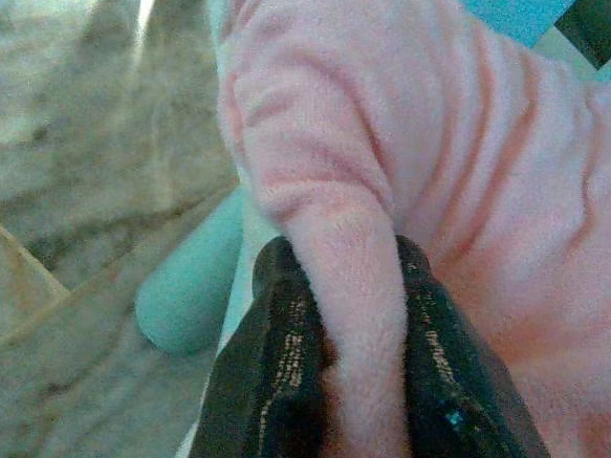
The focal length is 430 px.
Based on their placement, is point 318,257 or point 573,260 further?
point 573,260

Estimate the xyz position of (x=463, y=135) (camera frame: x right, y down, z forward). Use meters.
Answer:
(0.040, -0.024, 0.107)

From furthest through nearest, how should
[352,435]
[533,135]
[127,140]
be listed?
[127,140] → [533,135] → [352,435]

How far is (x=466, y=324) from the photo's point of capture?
0.210 feet

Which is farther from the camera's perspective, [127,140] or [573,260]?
[127,140]

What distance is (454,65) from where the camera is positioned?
10.7cm

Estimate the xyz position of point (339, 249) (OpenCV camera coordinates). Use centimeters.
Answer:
(0.5, 0.3, 6.7)

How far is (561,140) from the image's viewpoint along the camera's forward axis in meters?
0.117

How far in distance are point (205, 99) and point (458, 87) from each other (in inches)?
21.56

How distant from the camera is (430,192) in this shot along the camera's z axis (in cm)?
10.3

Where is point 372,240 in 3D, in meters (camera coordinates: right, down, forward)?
(0.011, 0.002, 0.068)

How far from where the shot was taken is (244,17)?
0.105 m

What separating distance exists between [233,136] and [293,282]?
0.143 ft

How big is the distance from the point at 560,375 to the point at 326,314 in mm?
51

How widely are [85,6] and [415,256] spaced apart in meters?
0.680

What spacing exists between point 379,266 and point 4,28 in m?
0.627

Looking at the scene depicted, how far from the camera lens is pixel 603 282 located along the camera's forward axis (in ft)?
0.313

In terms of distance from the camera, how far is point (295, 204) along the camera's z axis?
0.075m

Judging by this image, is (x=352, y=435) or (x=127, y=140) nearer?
(x=352, y=435)

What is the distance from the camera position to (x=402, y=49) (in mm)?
95

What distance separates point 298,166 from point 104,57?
587 mm

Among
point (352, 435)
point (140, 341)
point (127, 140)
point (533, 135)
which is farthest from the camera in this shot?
point (127, 140)

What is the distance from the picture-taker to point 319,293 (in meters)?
0.066
